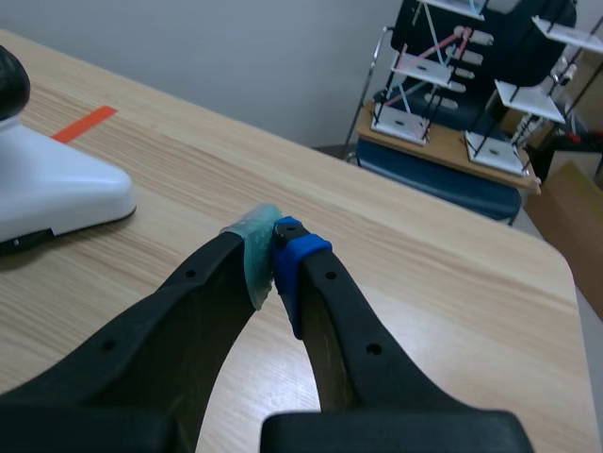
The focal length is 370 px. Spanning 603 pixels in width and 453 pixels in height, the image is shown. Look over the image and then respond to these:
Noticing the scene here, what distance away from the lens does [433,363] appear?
28.1 cm

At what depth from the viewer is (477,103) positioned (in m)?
1.119

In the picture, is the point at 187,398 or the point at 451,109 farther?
the point at 451,109

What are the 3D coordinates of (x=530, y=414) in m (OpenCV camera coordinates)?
(0.165, 0.140, 0.268)

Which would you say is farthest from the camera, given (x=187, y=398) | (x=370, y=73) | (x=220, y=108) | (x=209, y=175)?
(x=220, y=108)

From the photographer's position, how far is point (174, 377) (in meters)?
0.076

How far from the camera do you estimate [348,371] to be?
63 mm

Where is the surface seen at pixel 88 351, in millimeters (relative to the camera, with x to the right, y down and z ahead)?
(-38, 22, 63)

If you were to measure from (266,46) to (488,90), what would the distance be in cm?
67.6

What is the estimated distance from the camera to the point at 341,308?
7.9cm

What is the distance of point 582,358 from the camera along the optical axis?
1.011 feet

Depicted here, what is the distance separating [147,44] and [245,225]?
3.545ft

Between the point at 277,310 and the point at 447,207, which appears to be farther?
the point at 447,207

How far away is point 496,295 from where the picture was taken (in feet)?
1.097

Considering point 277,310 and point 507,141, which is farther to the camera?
point 507,141

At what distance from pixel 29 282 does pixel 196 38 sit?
0.949 meters

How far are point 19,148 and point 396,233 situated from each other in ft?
1.071

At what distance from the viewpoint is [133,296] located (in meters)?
0.276

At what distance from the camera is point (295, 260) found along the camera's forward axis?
0.333 feet

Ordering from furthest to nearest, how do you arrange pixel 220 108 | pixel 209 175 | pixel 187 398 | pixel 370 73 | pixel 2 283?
pixel 220 108 > pixel 370 73 > pixel 209 175 > pixel 2 283 > pixel 187 398

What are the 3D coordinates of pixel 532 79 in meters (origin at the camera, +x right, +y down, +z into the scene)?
(0.577, -0.371, 0.933)

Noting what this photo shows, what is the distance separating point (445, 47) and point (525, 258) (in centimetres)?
74.7
